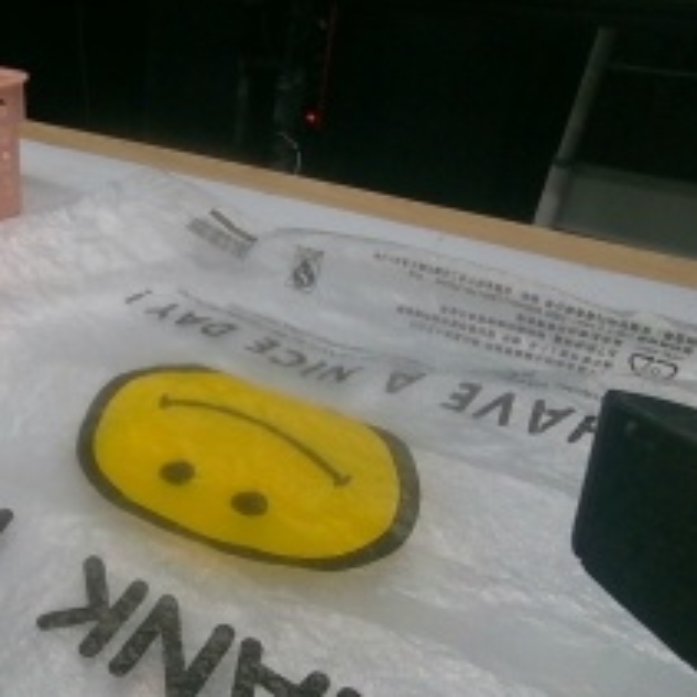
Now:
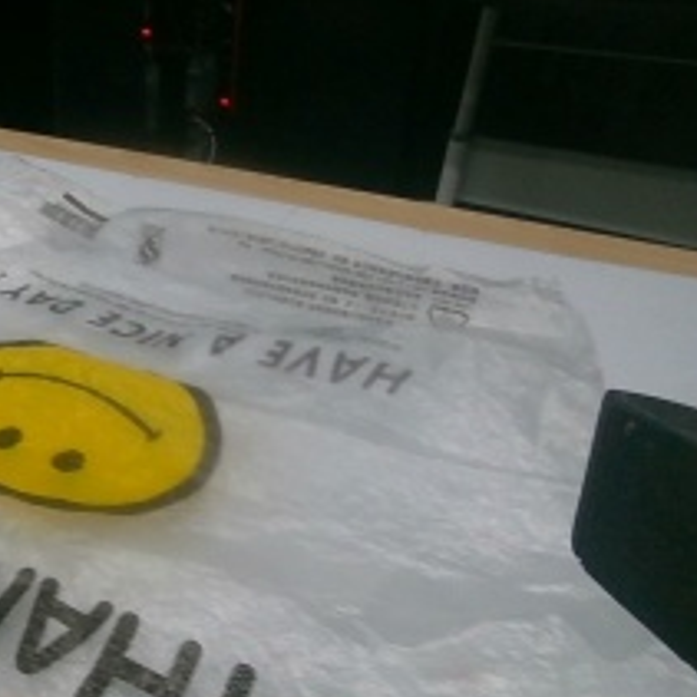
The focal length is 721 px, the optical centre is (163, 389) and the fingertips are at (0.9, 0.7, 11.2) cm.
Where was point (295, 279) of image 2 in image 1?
[472, 315]
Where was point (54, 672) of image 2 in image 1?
out of view
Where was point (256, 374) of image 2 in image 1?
[439, 418]
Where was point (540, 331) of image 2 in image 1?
out of view
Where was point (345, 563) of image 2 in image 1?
[586, 649]
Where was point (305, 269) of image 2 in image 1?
[485, 305]
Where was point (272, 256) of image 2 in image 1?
[447, 288]
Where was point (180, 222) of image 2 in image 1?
[339, 247]
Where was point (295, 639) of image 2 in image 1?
out of view
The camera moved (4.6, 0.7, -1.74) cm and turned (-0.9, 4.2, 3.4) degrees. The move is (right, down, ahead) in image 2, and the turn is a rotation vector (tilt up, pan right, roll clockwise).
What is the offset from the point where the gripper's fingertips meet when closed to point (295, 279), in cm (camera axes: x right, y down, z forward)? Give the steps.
Same point in image 1: (472, 315)
Lens distortion: small
Without the rotation = (472, 315) rotated by (0.9, -4.2, -3.4) degrees = (407, 290)
Disparity in x = 407 - 295 = 112 px
Pixels from centre = 407 - 163 = 244 px
Depth = (focal length * move right - pixels from centre * move ahead) / disparity = (721 * 4.6 - 244 * (-1.74)) / 112 = (3316.6 - (-424.56)) / 112 = 3741.16 / 112 = 33.4 cm
Right of the camera = (x - centre x) * depth / focal length = (295 - 163) * 33.4 / 721 = 6.1 cm
Down from the camera = (y - centre y) * depth / focal length = (279 - 389) * 33.4 / 721 = -5.1 cm
From the fingertips = (right, down, depth) - fingertips = (6.1, -5.1, 33.4) - (0.9, 0.7, 11.2) = (5.2, -5.8, 22.2) cm
Between the fingers? no
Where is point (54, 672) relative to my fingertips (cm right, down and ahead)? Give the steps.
Same point in image 1: out of view, so can't triangulate
Estimated depth ~ 18.8 cm
Right of the camera = (x - centre x) * depth / focal length = (54 - 163) * 18.8 / 721 = -2.8 cm
Down from the camera = (y - centre y) * depth / focal length = (672 - 389) * 18.8 / 721 = 7.4 cm
From the fingertips = (right, down, depth) - fingertips = (-2.8, 7.4, 18.8) - (0.9, 0.7, 11.2) = (-3.7, 6.7, 7.6) cm
Between the fingers? no
